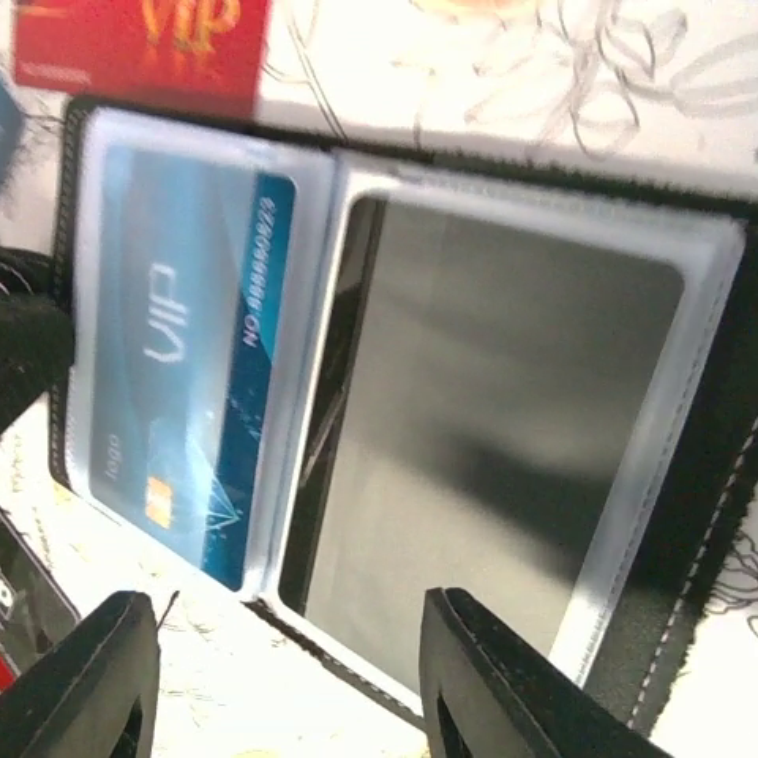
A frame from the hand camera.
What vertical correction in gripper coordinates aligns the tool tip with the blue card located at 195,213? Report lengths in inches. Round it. Up: 2 inches.
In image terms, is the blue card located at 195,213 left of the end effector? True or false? True.
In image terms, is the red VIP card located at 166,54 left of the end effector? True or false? True.
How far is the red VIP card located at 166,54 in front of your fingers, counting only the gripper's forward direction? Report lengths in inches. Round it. About 4 inches.
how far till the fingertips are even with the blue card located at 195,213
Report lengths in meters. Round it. About 0.06 meters.
